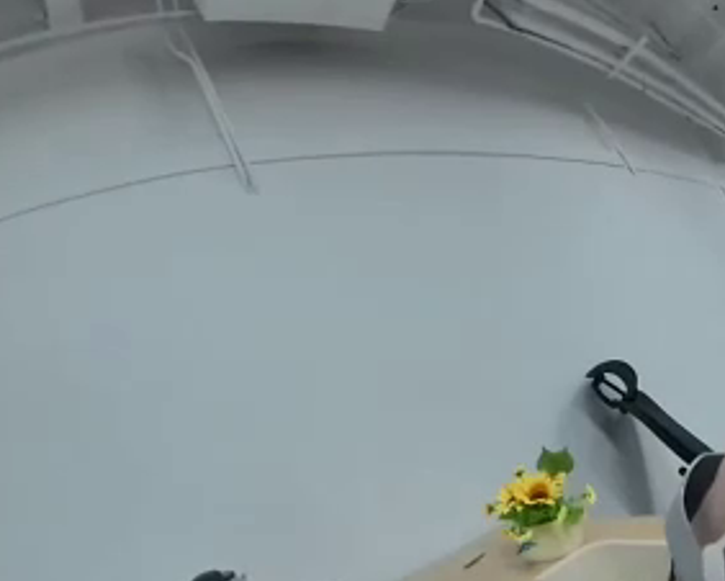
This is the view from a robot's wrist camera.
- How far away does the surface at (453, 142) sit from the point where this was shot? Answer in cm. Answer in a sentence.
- The surface at (453, 142) lies at roughly 175.7 cm from the camera.
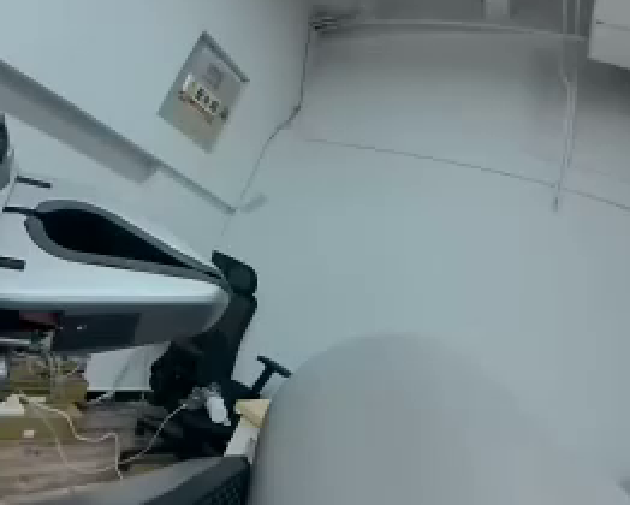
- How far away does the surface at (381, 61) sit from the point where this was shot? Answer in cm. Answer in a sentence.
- The surface at (381, 61) lies at roughly 233.1 cm from the camera.
